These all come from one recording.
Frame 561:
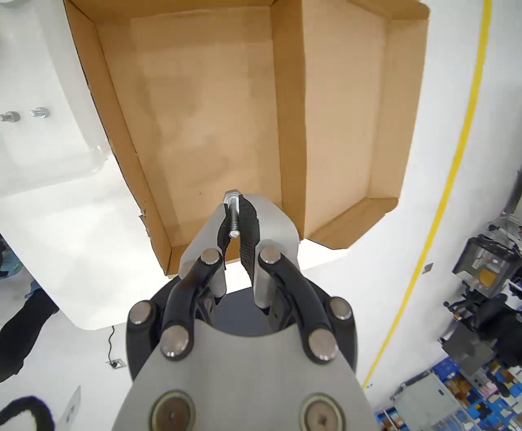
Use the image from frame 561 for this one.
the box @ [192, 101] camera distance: 24.9 cm
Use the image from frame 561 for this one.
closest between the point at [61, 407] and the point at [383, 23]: the point at [383, 23]
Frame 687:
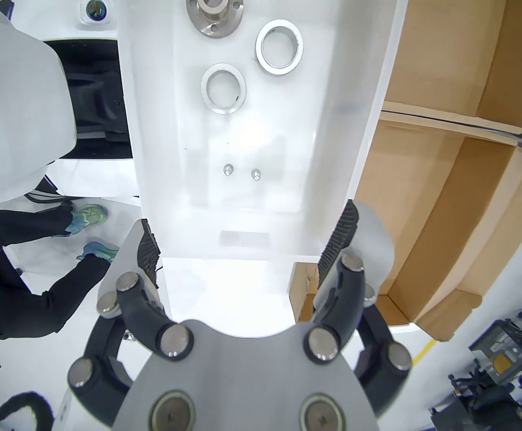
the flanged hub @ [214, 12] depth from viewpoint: 16.9 cm
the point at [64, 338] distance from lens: 154.4 cm
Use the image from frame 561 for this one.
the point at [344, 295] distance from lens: 177.0 cm
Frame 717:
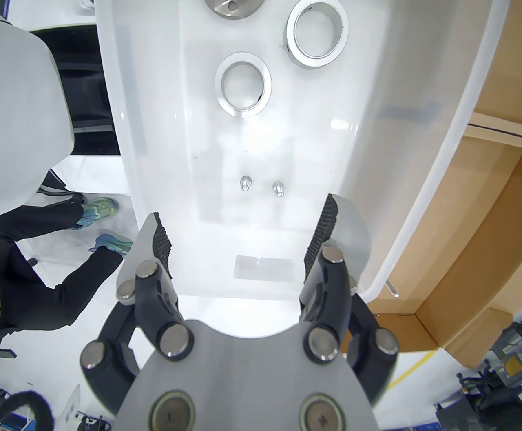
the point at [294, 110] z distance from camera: 18.3 cm
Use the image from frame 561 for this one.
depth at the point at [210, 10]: 21.5 cm
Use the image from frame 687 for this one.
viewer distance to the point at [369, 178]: 27.2 cm
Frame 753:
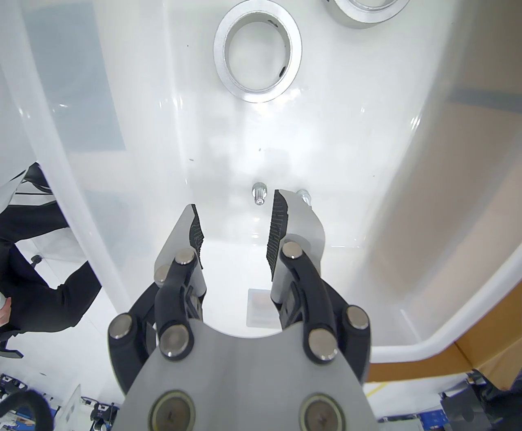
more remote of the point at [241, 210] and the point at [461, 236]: the point at [241, 210]
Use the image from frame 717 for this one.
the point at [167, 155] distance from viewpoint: 20.5 cm
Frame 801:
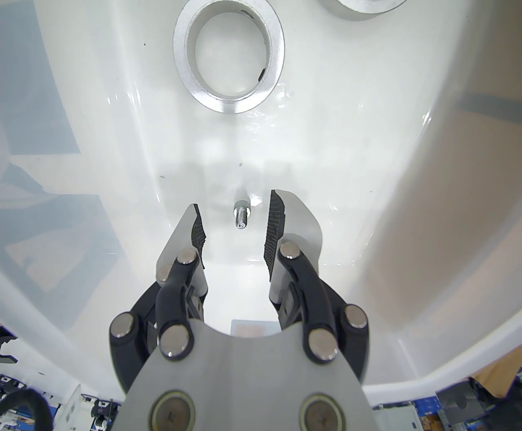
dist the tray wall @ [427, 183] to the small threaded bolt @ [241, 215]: 11.9 cm
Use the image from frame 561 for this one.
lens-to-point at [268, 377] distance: 5.1 cm
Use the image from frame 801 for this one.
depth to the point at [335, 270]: 18.4 cm
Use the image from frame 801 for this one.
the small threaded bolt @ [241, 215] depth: 13.7 cm
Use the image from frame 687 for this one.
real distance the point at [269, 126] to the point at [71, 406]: 356.2 cm
